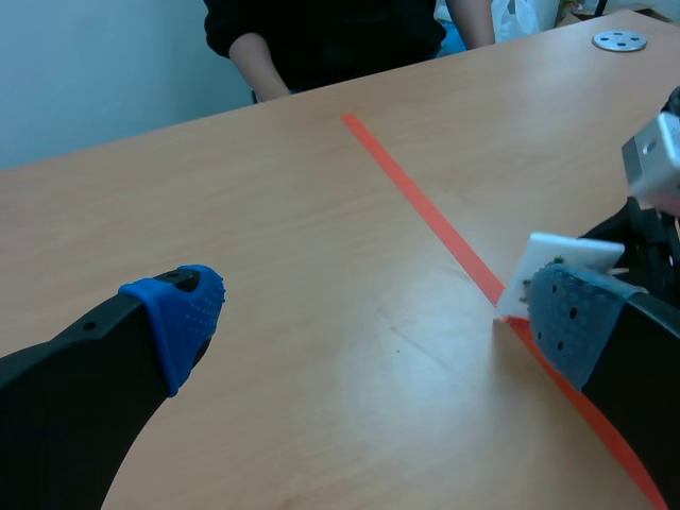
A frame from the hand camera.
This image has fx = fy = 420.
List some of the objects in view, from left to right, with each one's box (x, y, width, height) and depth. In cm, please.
1. red tape strip: [342, 114, 325, 396]; 38.1 cm
2. round metal disc: [592, 30, 55, 22]; 65.2 cm

